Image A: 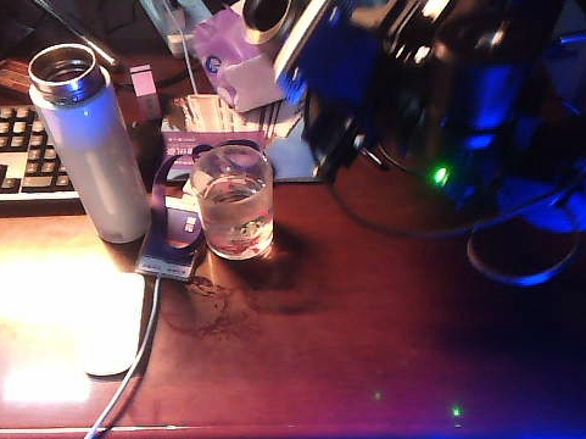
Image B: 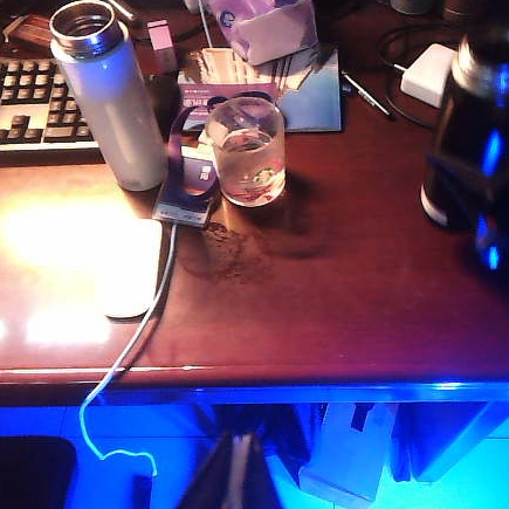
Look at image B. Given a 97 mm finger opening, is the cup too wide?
no

